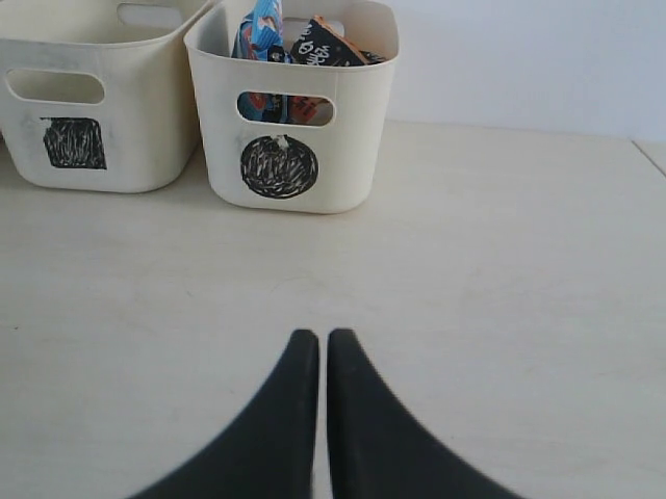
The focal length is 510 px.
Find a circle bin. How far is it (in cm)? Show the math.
Pixel: (336, 153)
Endpoints: (198, 106), (386, 106)
Size in the image = 386 − 198 = 188 px
True size ≈ 15.7 cm
Depth = focal length × true size ÷ size in the image = 510 × 15.7 ÷ 188 = 42.6 cm
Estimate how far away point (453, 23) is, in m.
0.586
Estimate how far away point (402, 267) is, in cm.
42.3
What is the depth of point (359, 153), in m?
0.440
